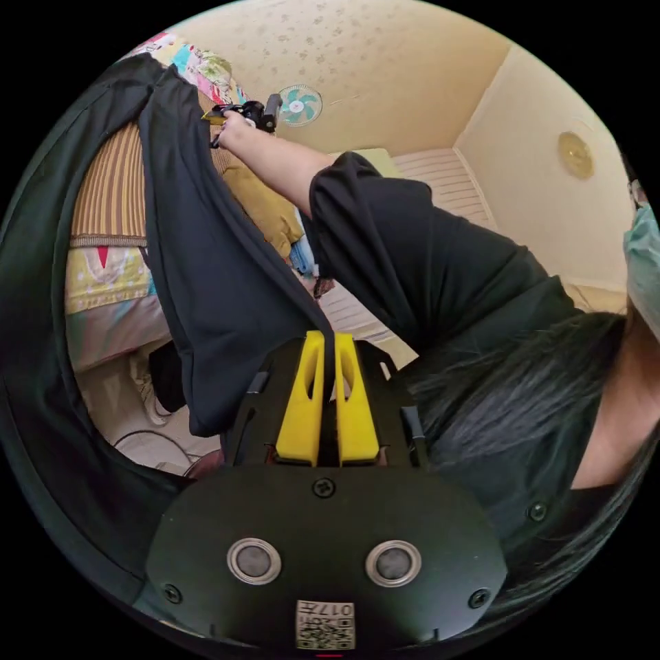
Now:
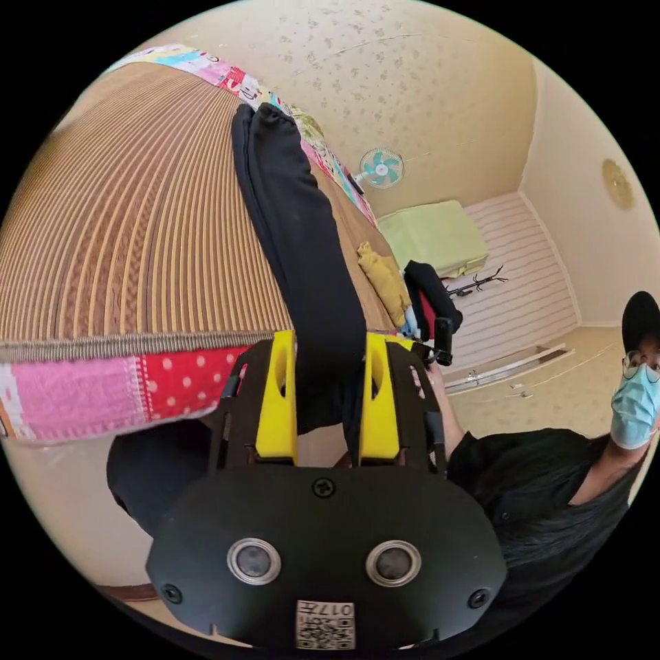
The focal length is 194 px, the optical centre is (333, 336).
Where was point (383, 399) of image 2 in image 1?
moved
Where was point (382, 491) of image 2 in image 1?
on the gripper
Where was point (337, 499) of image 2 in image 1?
on the gripper
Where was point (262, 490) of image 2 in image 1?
on the gripper
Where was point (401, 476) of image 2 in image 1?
on the gripper
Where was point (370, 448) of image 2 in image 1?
on the gripper
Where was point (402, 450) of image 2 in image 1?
on the gripper
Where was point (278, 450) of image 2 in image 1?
on the gripper
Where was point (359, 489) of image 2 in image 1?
on the gripper
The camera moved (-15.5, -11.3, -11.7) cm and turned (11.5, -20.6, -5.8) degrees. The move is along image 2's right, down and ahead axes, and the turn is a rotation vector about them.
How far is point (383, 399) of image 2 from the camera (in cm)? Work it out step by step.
Match in image 1: it moved, so can't triangulate
Estimated depth: about 7.9 cm
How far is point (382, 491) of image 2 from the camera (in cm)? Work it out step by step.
Match in image 1: it moves with the camera, so can't triangulate
Estimated depth: about 4.4 cm
